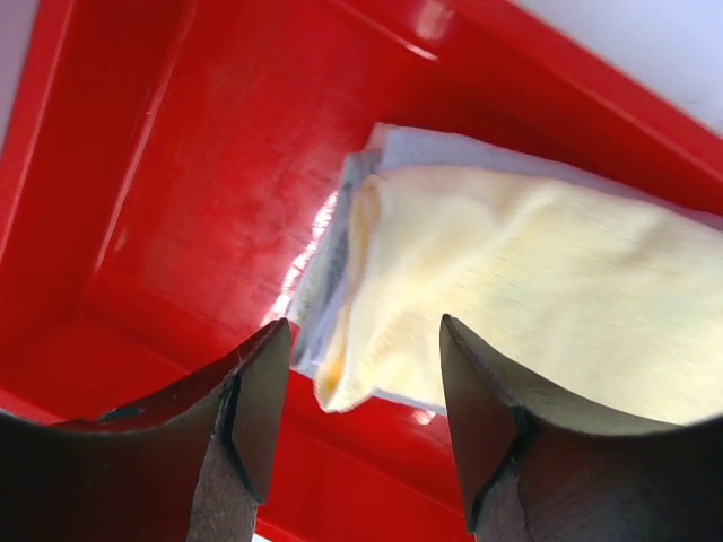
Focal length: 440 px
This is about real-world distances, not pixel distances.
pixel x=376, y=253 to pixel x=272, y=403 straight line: 0.09 meters
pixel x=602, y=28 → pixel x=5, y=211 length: 0.31 meters
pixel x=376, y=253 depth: 0.20 meters
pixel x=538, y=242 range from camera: 0.19 meters
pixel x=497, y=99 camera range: 0.23 meters
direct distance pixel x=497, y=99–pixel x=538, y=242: 0.09 meters
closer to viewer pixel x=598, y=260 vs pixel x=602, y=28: pixel x=598, y=260
